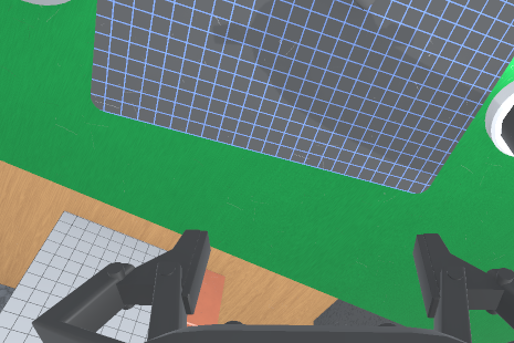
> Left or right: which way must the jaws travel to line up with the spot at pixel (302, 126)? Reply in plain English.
To reach the spot at pixel (302, 126), the hand has to go left.
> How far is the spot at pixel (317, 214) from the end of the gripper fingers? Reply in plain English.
The spot at pixel (317, 214) is located 38.3 cm from the end effector's fingertips.
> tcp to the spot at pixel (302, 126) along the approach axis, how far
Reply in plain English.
Counting only the direction the gripper points, the spot at pixel (302, 126) is ahead of the jaw tips by 28.6 cm.
